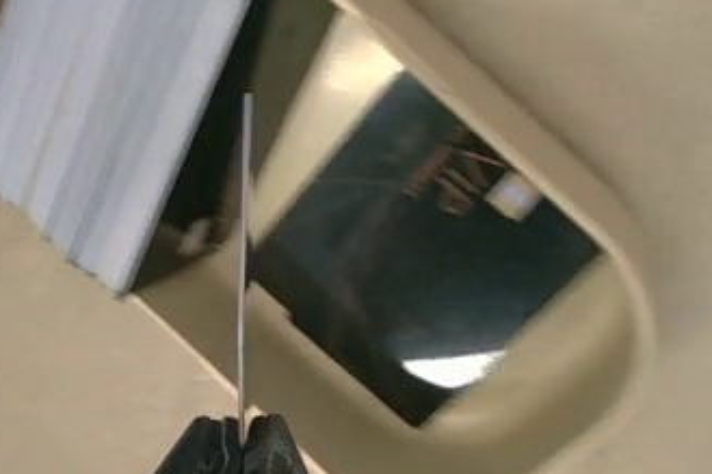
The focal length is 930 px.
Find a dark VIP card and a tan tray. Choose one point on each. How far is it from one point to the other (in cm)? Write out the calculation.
Dark VIP card: pixel (416, 258), depth ≈ 26.0 cm
Tan tray: pixel (557, 390), depth ≈ 26.2 cm
Offset in the image plane ≈ 5.5 cm
Depth offset = 26.2 − 26.0 = 0.2 cm
Total distance = √(offset in the image plane² + depth offset²) = √(5.5² + 0.2²) = 5.5 cm
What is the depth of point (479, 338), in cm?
26.4
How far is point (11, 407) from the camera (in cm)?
34.5
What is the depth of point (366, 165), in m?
0.257
